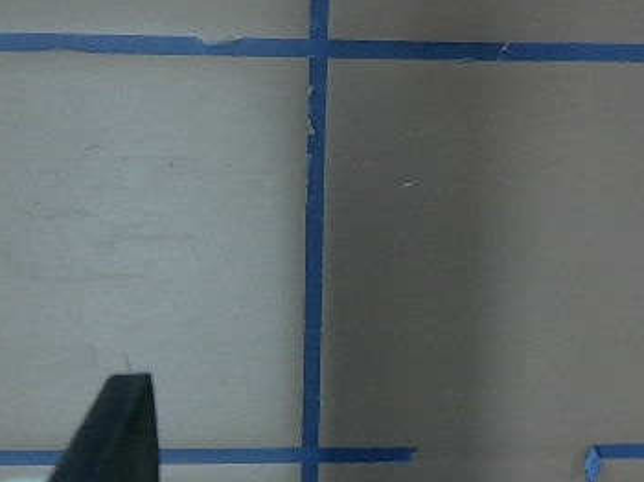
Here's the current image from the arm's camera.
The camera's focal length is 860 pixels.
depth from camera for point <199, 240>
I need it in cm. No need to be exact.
47cm
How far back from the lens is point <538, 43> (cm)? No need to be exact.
45cm
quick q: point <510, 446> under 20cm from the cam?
Nope
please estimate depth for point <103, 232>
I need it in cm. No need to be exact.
47cm
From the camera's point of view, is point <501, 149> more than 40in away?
Nope
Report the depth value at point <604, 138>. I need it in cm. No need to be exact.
46cm
